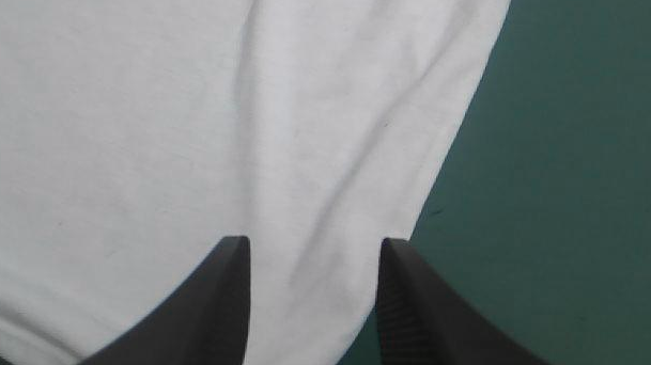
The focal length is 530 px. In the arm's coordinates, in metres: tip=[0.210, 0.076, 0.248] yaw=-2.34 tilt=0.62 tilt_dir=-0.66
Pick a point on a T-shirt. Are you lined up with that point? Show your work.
T-shirt: at (182, 65)
Going straight down, the gripper lands at: (330, 274)
Gap right in the picture ≈ -0.091 m
Gap up in the picture ≈ 0.120 m
Picture right, in the arm's axes = (cos(yaw), sin(yaw)) = (cos(-2.34), sin(-2.34)) = (-0.696, -0.718)
Picture up, in the arm's axes = (-sin(yaw), cos(yaw)) = (0.718, -0.696)
Move = gap right · picture right + gap up · picture up = -0.091 · (-0.696, -0.718) + 0.120 · (0.718, -0.696) = (0.149, -0.018) m
Goal = tip + move = (0.210, 0.076) + (0.149, -0.018) = (0.359, 0.058) m
Length of the move = √(0.149² + (-0.018)²) = 0.150 m
Lined up (within 0.02 m)? 0.150 ≥ 0.02, so no
